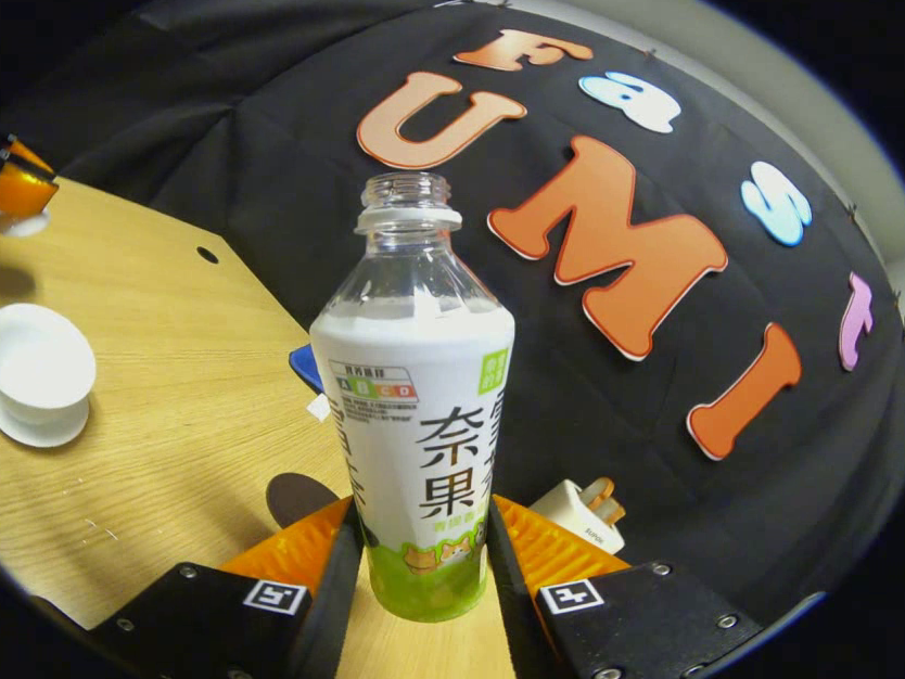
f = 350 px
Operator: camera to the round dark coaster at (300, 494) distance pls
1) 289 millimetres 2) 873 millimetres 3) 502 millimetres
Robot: 1
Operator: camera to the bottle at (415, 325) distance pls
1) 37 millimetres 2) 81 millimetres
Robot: 2
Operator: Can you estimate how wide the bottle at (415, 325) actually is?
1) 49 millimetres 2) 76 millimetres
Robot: 1
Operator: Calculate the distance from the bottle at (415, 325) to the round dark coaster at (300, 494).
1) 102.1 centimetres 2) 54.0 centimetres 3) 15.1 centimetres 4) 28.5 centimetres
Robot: 4
